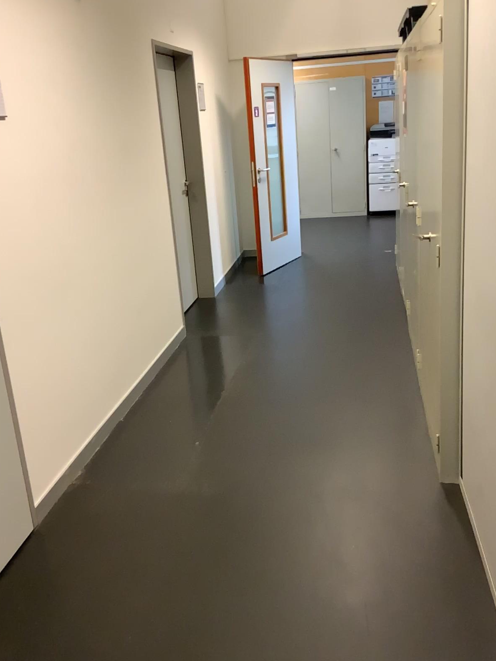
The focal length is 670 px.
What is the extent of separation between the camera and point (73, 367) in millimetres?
3082

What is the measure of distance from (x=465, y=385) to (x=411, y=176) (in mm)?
1410

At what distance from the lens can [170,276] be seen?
187 inches

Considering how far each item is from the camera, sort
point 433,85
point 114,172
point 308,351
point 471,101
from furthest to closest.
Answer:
point 308,351
point 114,172
point 433,85
point 471,101

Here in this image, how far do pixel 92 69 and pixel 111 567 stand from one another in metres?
2.38

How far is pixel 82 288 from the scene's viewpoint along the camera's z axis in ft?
10.5

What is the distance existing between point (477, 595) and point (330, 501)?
712 millimetres

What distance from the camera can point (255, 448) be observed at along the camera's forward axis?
319 centimetres

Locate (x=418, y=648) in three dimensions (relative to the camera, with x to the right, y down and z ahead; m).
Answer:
(0.49, 0.93, 1.95)

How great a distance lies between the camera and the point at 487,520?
1940mm

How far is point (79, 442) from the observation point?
3.17m

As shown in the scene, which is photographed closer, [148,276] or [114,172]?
[114,172]

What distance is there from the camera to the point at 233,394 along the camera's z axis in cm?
382

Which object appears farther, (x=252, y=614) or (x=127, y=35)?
(x=127, y=35)

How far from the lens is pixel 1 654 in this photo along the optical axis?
2062 mm

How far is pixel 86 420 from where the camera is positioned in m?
3.25

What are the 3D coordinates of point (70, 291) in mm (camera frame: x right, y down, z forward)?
(-810, -177, 3053)

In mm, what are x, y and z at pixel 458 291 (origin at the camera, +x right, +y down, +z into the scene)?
(798, -146, 2503)

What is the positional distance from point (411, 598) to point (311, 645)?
373 mm

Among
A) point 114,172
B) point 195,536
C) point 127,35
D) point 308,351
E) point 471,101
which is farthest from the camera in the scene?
point 308,351

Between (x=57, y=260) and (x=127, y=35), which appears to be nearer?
(x=57, y=260)

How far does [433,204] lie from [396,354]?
157 centimetres

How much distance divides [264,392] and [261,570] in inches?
62.0
